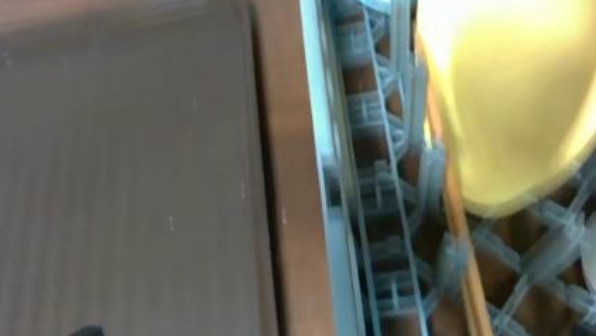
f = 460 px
Find the distance between the brown serving tray near (78, 187) and point (545, 84).
(a) 33 centimetres
(b) 57 centimetres

(a)

How far from the camera would you say point (393, 161) is?
(a) 10 centimetres
(b) 31 centimetres
(c) 18 centimetres
(d) 53 centimetres

(b)

Pick the farther one: the brown serving tray near (78, 187) or point (430, 99).
(a) point (430, 99)
(b) the brown serving tray near (78, 187)

(b)

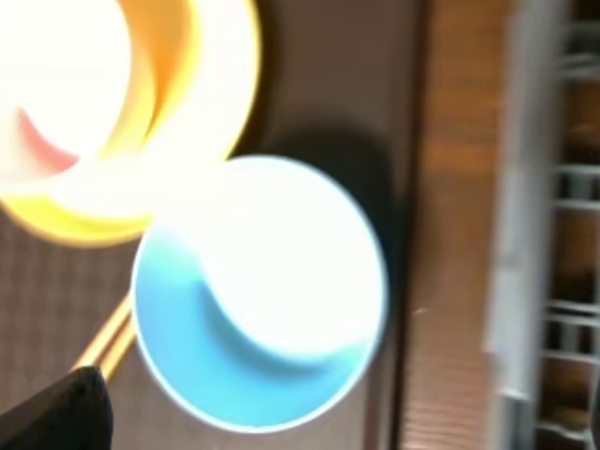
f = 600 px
Find the distance between point (39, 194) and the blue bowl near (257, 292).
(a) 9 centimetres
(b) 24 centimetres
(c) 6 centimetres
(d) 15 centimetres

(d)

How far from the camera would you say point (355, 119) is?
(a) 67 centimetres
(b) 31 centimetres
(c) 6 centimetres
(d) 14 centimetres

(b)

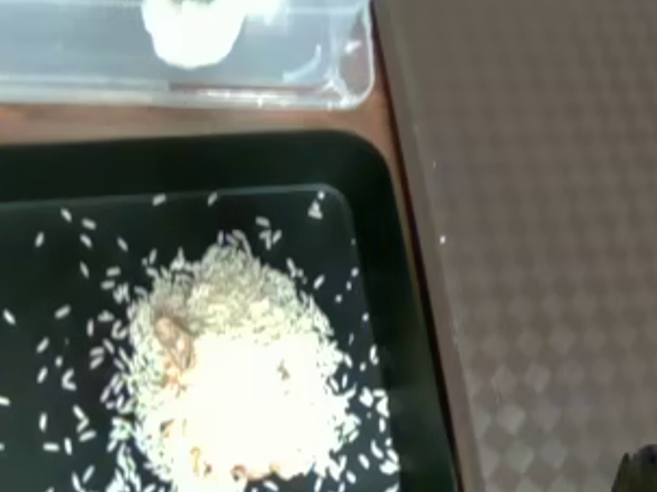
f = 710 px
Find the distance between point (315, 176) and the brown serving tray near (634, 174).
(a) 4 centimetres
(b) 19 centimetres
(c) 12 centimetres
(d) 7 centimetres

(b)

How far from the camera would you say point (282, 198) is?
(a) 19 centimetres
(b) 36 centimetres

(b)

